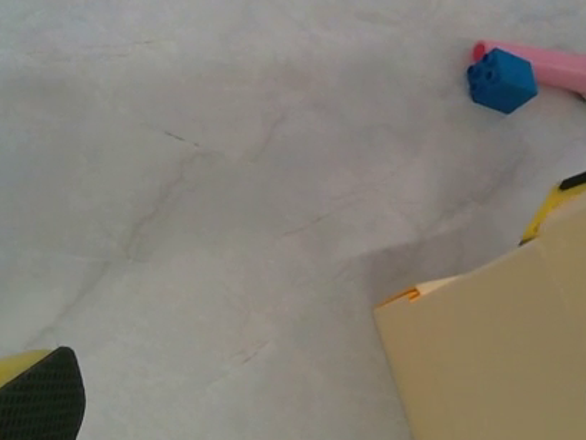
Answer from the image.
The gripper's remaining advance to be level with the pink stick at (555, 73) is three hundred ninety-one millimetres.
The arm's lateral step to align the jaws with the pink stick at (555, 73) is one hundred eighty-nine millimetres to the right.
